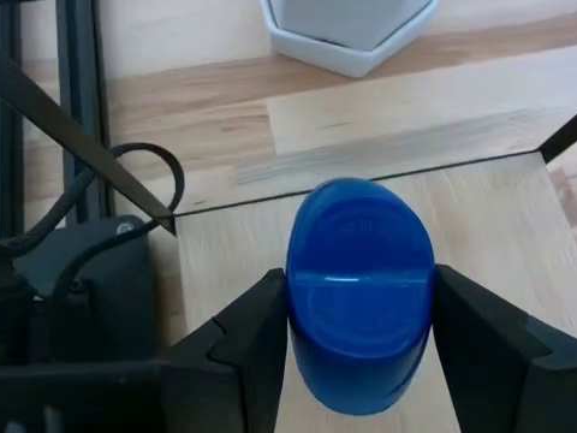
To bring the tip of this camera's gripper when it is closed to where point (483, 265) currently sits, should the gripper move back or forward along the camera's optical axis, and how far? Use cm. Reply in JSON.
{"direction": "forward", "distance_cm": 7.5}

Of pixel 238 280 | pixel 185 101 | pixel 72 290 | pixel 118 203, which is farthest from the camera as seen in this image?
pixel 185 101

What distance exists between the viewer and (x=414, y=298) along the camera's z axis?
9.3 cm

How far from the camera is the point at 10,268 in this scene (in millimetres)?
112

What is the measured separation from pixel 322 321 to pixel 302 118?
19.4 cm

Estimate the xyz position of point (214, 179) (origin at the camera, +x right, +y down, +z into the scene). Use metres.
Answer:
(-0.047, -0.024, 0.255)

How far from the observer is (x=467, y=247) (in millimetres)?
186

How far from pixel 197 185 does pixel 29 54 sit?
162 mm

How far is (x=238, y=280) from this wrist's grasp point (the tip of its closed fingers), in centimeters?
9.3

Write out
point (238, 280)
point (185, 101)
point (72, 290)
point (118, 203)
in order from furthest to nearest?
point (185, 101) → point (118, 203) → point (238, 280) → point (72, 290)

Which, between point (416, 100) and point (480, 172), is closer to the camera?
point (480, 172)

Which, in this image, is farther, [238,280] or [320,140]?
[320,140]

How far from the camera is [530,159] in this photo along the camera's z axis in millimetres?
196

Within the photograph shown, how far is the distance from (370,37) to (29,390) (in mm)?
252

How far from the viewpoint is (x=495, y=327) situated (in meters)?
0.067

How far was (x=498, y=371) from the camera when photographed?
6.5 centimetres

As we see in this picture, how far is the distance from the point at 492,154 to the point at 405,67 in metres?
0.085

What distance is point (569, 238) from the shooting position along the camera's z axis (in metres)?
0.183

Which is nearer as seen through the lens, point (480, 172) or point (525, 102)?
point (480, 172)

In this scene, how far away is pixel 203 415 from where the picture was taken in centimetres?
4.9

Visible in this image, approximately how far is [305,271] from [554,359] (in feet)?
0.183

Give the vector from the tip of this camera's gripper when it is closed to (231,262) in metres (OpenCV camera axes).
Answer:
(-0.046, 0.003, 0.085)

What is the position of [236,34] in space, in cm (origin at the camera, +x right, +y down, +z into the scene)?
(-3.7, -13.2, 28.5)

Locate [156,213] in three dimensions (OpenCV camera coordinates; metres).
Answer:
(-0.071, -0.002, 0.217)

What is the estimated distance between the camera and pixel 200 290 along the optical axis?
191 mm

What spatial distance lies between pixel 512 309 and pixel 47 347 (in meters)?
0.159

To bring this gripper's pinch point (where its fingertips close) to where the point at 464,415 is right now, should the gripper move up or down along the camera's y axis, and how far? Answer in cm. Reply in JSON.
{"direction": "down", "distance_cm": 2.2}
